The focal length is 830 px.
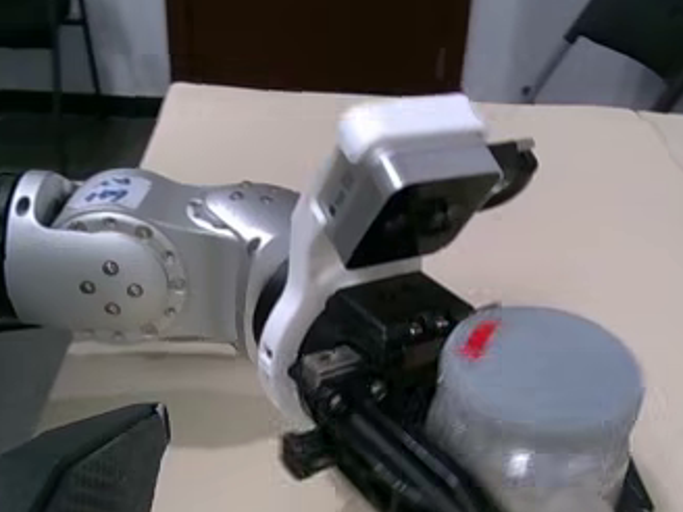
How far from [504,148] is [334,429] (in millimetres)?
110

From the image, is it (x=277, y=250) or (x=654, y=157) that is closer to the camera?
(x=277, y=250)

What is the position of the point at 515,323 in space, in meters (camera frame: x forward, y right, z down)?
(0.213, 0.045, 0.017)

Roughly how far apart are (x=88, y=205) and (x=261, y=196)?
0.06 m

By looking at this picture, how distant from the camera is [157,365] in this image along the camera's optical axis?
1.200 feet

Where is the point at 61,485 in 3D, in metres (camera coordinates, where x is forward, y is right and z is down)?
(0.074, -0.025, 0.021)

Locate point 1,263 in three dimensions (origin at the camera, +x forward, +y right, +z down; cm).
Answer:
(29.8, -11.9, 0.3)

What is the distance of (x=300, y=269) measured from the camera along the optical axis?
0.25 m

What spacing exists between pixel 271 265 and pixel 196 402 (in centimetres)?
8.8

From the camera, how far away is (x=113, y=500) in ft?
0.28

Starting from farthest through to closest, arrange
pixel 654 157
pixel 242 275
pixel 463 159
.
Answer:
pixel 654 157
pixel 242 275
pixel 463 159

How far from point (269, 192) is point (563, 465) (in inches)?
6.53

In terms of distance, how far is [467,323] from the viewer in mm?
212

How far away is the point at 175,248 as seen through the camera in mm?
295

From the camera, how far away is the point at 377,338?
9.21 inches

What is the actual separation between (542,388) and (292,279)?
9.3cm

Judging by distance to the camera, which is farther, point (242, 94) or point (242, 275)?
point (242, 94)

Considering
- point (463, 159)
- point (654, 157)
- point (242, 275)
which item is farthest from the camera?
point (654, 157)

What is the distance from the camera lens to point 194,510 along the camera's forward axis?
295mm

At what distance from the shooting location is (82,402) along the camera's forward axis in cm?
34.2

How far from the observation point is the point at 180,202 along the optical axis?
0.31 m

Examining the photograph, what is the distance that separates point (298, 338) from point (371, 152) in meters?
0.07
